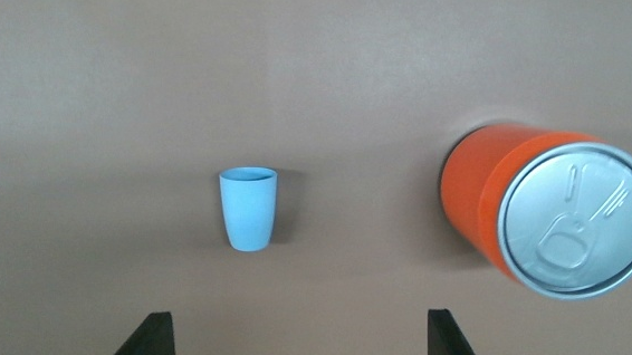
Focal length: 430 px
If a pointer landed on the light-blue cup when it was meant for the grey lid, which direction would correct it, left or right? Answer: right
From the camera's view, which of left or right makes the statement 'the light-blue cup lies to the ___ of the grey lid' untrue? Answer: right
